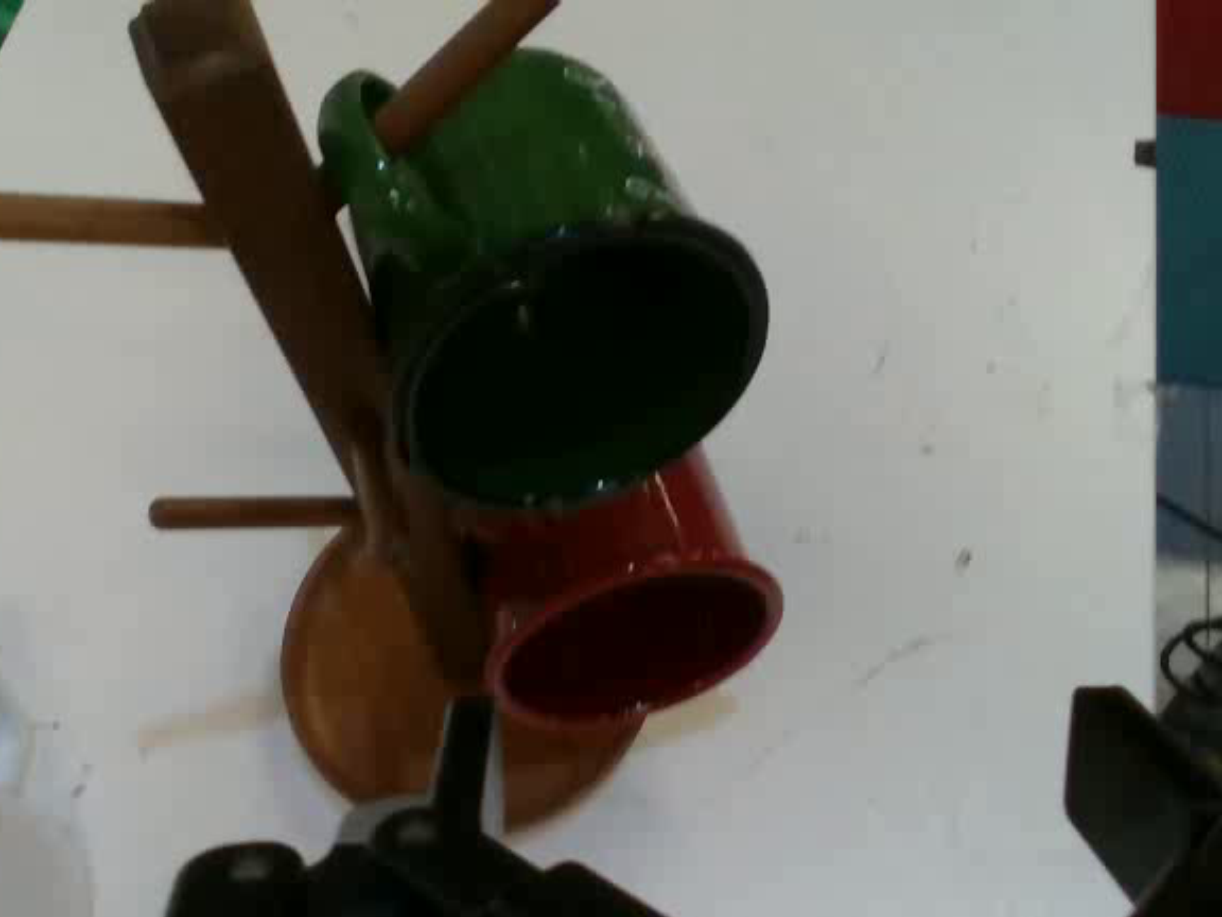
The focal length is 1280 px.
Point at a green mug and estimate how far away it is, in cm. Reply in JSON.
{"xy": [571, 323], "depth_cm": 33.8}
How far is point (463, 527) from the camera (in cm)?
39.4
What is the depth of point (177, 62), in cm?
22.3
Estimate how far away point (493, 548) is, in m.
0.408
